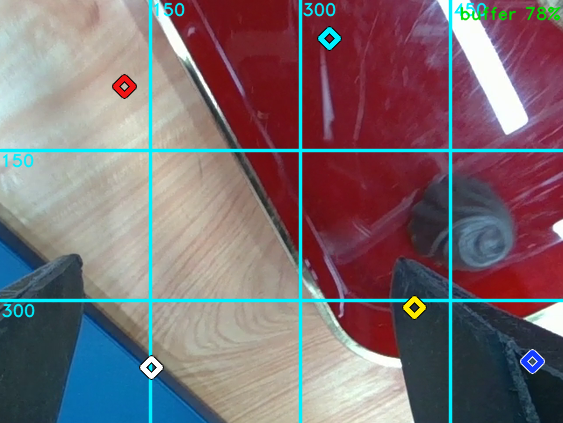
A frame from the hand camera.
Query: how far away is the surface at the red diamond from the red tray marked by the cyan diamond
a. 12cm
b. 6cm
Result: b
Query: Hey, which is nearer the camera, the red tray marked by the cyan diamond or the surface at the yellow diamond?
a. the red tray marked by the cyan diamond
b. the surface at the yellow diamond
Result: b
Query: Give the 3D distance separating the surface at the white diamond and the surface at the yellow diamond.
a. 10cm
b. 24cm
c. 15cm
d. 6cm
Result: a
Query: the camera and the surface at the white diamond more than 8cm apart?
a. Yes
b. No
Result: a
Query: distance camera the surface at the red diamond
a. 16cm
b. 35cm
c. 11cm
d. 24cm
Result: a
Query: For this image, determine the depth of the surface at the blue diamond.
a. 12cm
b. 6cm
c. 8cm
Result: c
